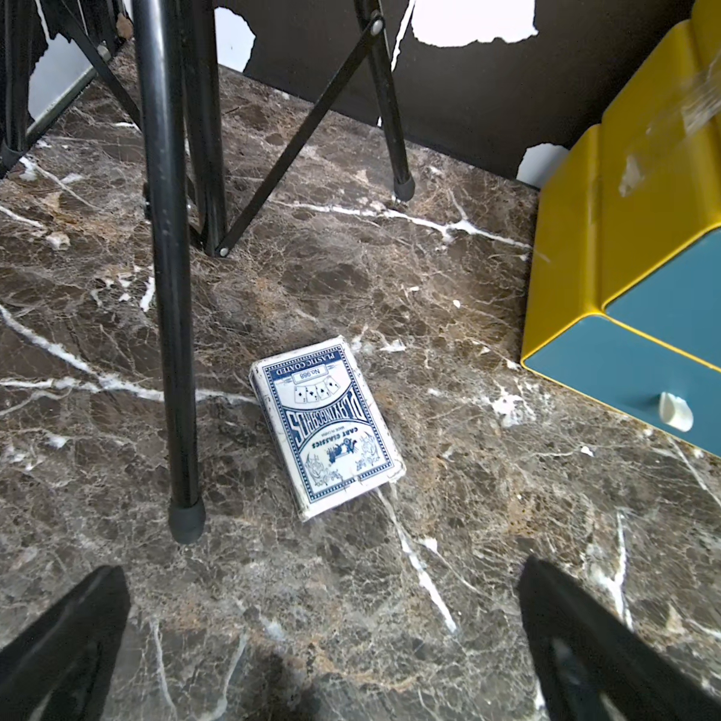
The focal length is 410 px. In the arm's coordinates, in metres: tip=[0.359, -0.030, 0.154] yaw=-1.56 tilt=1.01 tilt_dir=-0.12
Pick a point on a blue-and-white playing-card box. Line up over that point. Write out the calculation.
Blue-and-white playing-card box: at (337, 447)
Going straight down, the gripper lands at: (261, 592)
Gap right in the picture: about 0.037 m
Gap up in the picture: about 0.070 m
Picture right, in the arm's axes = (cos(yaw), sin(yaw)) = (cos(-1.56), sin(-1.56)) = (0.011, -1.000)
Picture up, in the arm's axes = (-sin(yaw), cos(yaw)) = (1.000, 0.011)
Move = gap right * picture right + gap up * picture up = 0.037 * (0.011, -1.000) + 0.070 * (1.000, 0.011) = (0.070, -0.036) m
New position = tip + move = (0.359, -0.030) + (0.070, -0.036) = (0.429, -0.066) m
Distance to move = sqrt(0.070^2 + (-0.036)^2) = 0.079 m
Lined up to begin with (within 0.02 m)? 0.079 >= 0.02, so no
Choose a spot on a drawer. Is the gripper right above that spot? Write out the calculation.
Drawer: at (598, 357)
Going straight down, the gripper lands at: (261, 592)
Gap right in the picture: about 0.213 m
Gap up in the picture: about 0.130 m
Picture right, in the arm's axes = (cos(yaw), sin(yaw)) = (cos(-1.56), sin(-1.56)) = (0.011, -1.000)
Picture up, in the arm's axes = (-sin(yaw), cos(yaw)) = (1.000, 0.011)
Move = gap right * picture right + gap up * picture up = 0.213 * (0.011, -1.000) + 0.130 * (1.000, 0.011) = (0.132, -0.212) m
New position = tip + move = (0.359, -0.030) + (0.132, -0.212) = (0.491, -0.242) m
Distance to move = sqrt(0.132^2 + (-0.212)^2) = 0.250 m
Lined up (within 0.02 m)? 0.250 >= 0.02, so no
